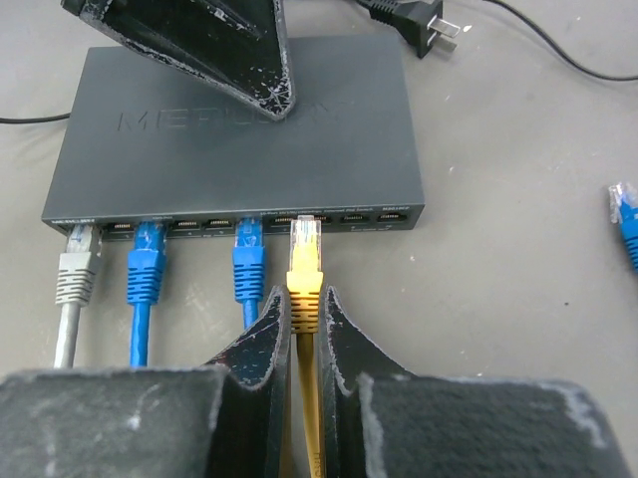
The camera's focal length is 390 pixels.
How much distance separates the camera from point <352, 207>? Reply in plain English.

It's roughly 0.161 m from the lens.

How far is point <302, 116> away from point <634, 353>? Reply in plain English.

0.172 m or so.

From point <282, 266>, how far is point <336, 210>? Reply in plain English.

Somewhere around 0.037 m.

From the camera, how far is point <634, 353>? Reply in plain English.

0.157 m.

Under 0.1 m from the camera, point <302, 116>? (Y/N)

N

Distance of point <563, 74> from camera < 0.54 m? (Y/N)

Y

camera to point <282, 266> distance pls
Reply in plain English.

Point <282, 266> sits about 0.177 m away.

